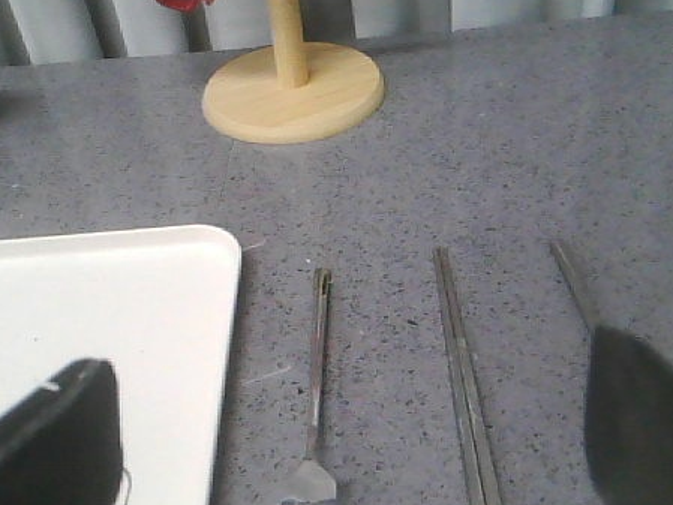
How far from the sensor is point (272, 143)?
0.549 metres

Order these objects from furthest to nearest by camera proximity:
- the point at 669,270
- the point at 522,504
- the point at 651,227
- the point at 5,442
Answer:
the point at 651,227 → the point at 669,270 → the point at 522,504 → the point at 5,442

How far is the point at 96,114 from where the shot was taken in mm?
606

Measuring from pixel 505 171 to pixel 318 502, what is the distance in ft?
0.868

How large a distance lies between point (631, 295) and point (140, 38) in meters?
0.505

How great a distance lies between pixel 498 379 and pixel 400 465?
0.067 m

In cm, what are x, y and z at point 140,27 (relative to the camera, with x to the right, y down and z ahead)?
(-18.5, -21.1, 68.6)

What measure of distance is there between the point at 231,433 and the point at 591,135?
1.074ft

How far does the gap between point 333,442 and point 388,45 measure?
0.409 m

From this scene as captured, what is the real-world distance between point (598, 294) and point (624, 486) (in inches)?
12.42

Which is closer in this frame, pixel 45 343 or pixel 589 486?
pixel 589 486

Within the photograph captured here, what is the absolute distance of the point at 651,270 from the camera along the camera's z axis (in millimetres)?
416

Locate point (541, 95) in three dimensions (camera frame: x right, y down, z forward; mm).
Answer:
(159, -122, 566)

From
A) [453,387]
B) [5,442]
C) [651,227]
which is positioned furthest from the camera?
[651,227]

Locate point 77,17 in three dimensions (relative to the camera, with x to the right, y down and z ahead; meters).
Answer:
(-0.240, -0.218, 0.676)

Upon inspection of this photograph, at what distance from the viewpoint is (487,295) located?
0.413m

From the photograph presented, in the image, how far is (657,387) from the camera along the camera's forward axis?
0.097 m

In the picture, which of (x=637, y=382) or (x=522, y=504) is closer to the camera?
(x=637, y=382)

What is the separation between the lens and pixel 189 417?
370 mm

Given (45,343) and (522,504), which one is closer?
(522,504)

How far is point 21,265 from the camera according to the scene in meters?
0.465

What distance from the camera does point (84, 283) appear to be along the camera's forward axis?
1.467 feet

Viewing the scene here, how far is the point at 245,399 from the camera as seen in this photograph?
376 millimetres
